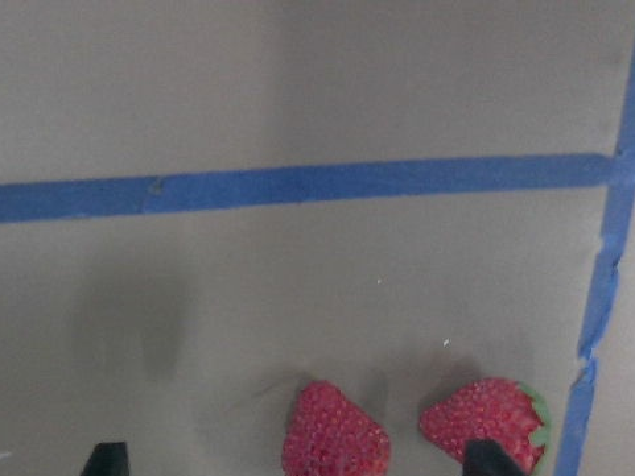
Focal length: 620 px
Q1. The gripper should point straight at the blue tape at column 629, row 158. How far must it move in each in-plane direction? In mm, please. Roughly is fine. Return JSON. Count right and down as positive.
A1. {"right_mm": 100, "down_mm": -78}

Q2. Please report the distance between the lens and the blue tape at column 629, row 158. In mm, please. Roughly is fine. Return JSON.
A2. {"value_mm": 182}

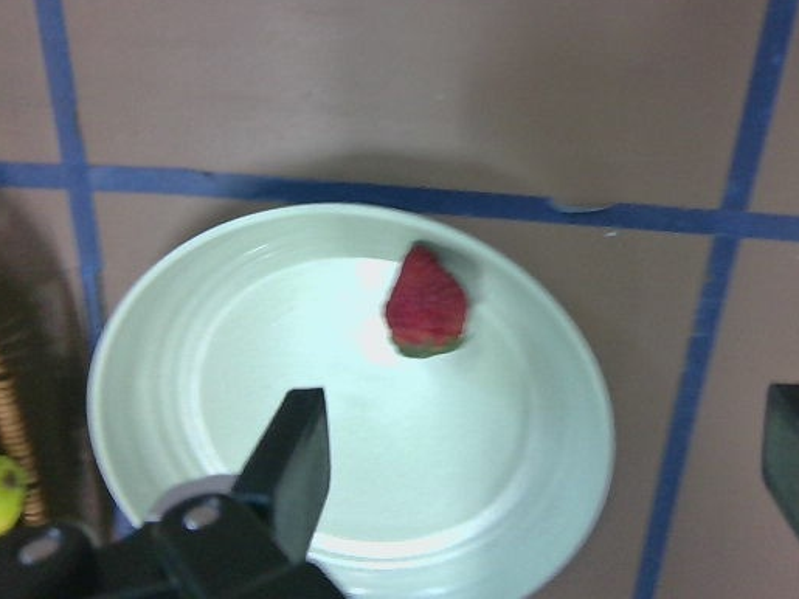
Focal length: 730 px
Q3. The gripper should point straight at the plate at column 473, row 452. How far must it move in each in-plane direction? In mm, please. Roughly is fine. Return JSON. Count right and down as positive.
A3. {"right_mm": -21, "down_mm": 78}

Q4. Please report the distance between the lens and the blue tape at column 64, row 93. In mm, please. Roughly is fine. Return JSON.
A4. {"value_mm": 253}

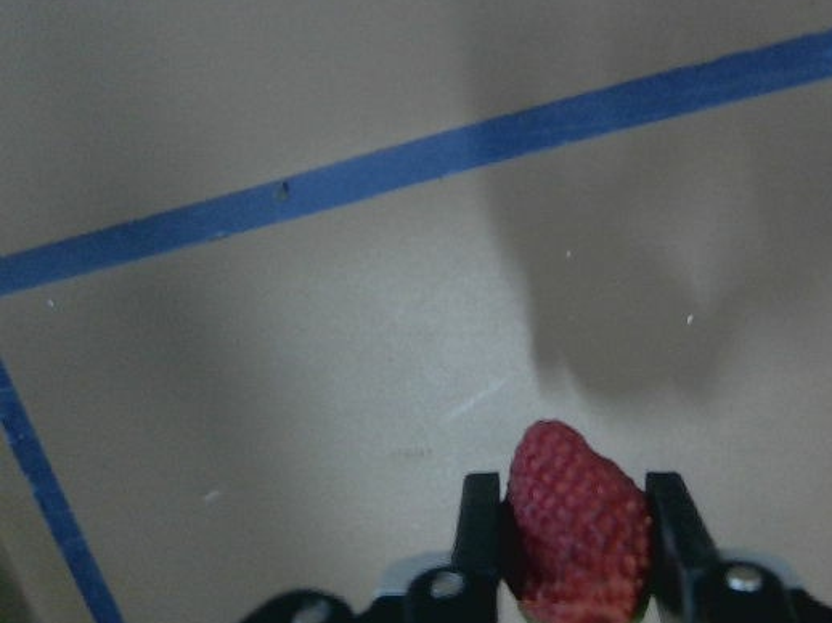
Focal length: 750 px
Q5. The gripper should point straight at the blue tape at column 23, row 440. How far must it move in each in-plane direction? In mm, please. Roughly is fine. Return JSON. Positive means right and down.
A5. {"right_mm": -150, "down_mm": 0}

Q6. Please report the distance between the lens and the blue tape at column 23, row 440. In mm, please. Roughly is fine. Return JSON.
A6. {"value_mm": 207}

